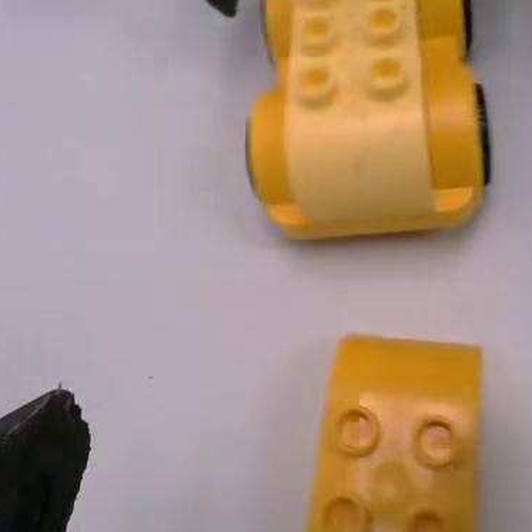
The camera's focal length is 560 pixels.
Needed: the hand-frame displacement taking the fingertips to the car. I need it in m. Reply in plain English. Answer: Relative to the gripper's fingertips, the car is positioned 0.002 metres right, 0.041 metres up and 0.053 metres forward.
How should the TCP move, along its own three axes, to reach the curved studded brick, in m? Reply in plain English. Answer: The gripper-frame move from the fingertips to the curved studded brick is 0.008 metres right, 0.015 metres down and 0.004 metres forward.
